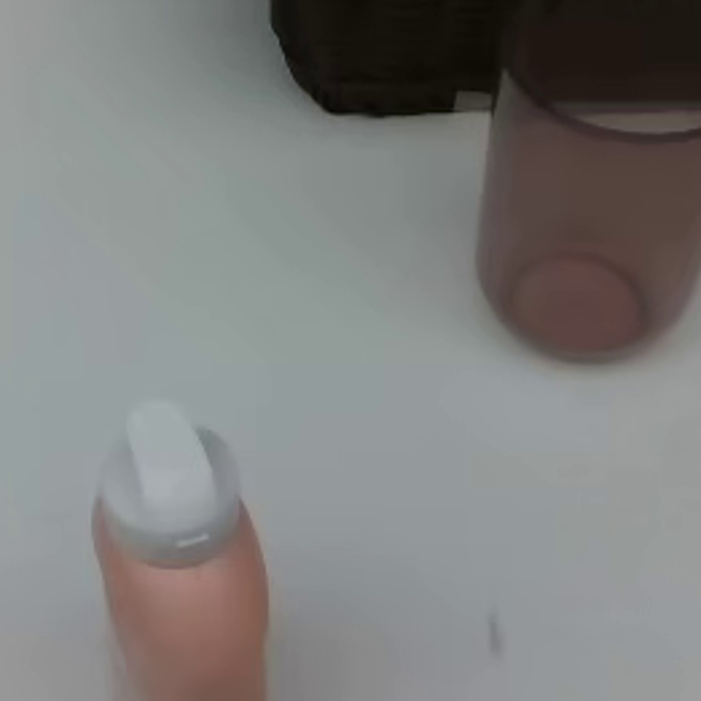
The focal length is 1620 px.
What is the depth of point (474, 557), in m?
0.431
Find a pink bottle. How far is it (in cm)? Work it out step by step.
Location: (173, 530)
Edge pixels: (113, 626), (268, 606)
Size in the image = √((268 − 113)² + (626 − 606)²) = 156 px
Physical size ≈ 3.2 cm
Distance from the camera = focal length × physical size ÷ size in the image = 1620 × 3.2 ÷ 156 = 33.2 cm
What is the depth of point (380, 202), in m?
0.517
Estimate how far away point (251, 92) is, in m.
0.551
